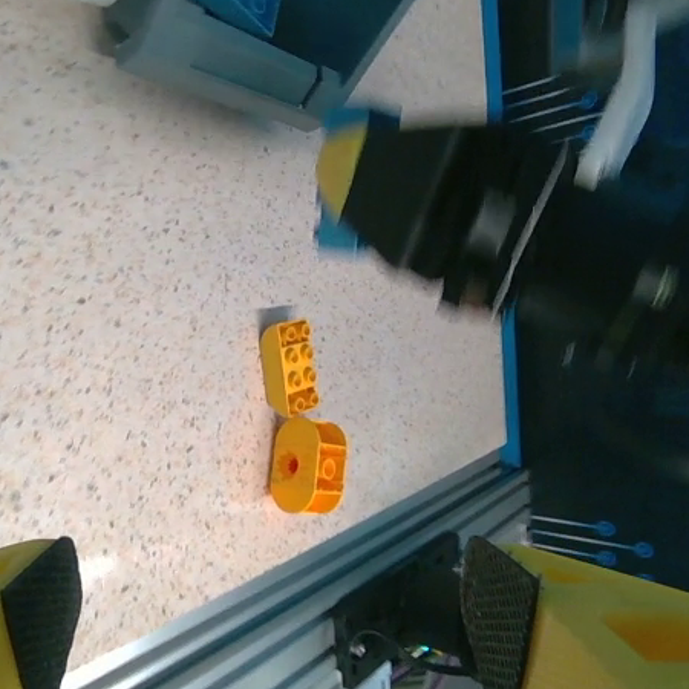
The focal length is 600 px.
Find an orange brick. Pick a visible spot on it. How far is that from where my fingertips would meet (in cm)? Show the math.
Where the fingertips would meet: at (271, 571), depth ≈ 9.3 cm
Orange brick: at (296, 366), depth ≈ 40.3 cm
Forward = object depth − fingertip depth = 40.3 − 9.3 = 31.0 cm
Right of the fingertips ≈ 2.1 cm
Down from the fingertips ≈ -2.5 cm
Total distance = √(forward² + right² + down²) = √(31.0² + 2.1² + (-2.5)²) = 31.2 cm
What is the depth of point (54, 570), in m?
0.086
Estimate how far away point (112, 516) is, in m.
0.320
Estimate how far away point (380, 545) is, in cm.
51.2
